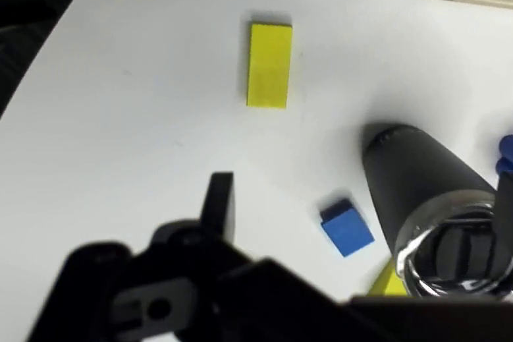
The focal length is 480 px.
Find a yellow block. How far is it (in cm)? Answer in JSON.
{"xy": [270, 55], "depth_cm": 34.2}
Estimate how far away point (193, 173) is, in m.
0.385
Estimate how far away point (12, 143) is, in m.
0.374
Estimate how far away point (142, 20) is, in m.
0.344
